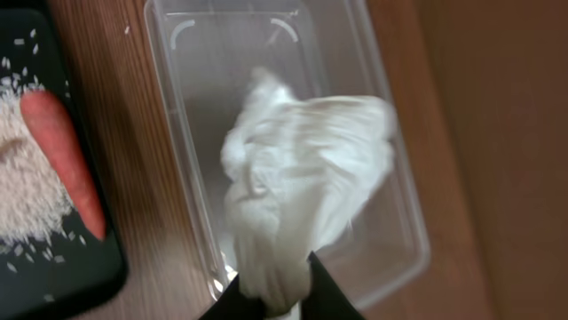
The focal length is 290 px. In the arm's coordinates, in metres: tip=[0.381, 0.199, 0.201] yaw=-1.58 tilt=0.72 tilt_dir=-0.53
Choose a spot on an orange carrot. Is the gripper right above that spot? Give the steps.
Orange carrot: pixel (44, 114)
Spot straight below the gripper: (198, 222)
Gap right in the image ≈ -0.127 m
Gap up in the image ≈ 0.087 m
Image right, in the arm's axes = (cos(yaw), sin(yaw)) = (cos(-1.58), sin(-1.58)) = (-0.009, -1.000)
Image up, in the arm's axes = (-sin(yaw), cos(yaw)) = (1.000, -0.009)
Move = gap right · image right + gap up · image up = -0.127 · (-0.009, -1.000) + 0.087 · (1.000, -0.009) = (0.088, 0.126) m
Target = tip + move = (0.381, 0.199) + (0.088, 0.126) = (0.469, 0.325) m
Length of the move = √(0.088² + 0.126²) = 0.154 m
Lined up (within 0.02 m)? 0.154 ≥ 0.02, so no
